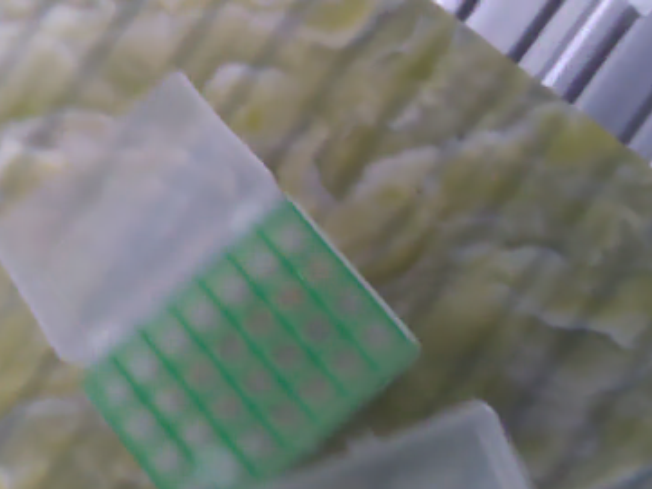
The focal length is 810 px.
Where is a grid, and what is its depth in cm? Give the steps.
Pixel: (275, 343)
Edge pixels: (139, 463), (356, 275)
Apparent span = sqrt((356 - 139)^2 + (463 - 275)^2) = 287 px
True span: about 12.2 cm
Distance from the camera = focal length * true span / apparent span = 810 * 12.2 / 287 = 34.4 cm
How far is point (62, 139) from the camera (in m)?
0.48
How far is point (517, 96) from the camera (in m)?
0.48
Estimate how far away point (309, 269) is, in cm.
34.7
